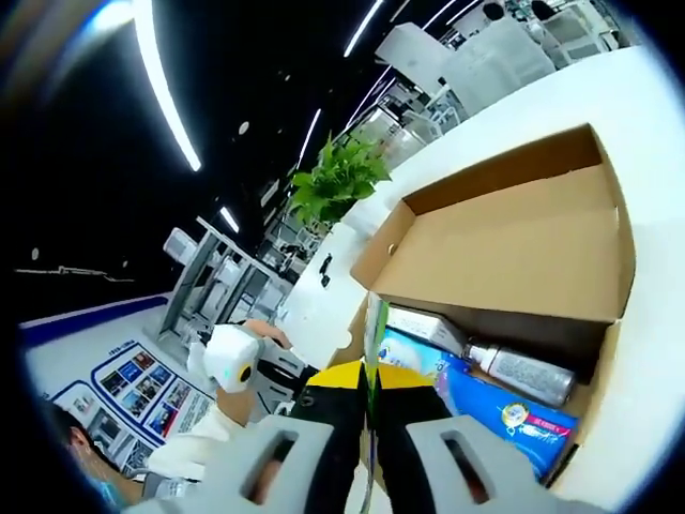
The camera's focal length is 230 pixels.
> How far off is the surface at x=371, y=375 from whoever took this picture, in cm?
8.8 centimeters.
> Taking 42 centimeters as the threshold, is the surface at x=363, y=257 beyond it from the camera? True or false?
False.
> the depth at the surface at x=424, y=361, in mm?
165 millimeters.
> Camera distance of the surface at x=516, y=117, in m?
0.370 meters.
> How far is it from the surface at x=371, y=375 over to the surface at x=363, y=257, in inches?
7.8 inches.
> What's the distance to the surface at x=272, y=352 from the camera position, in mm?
204 millimeters.
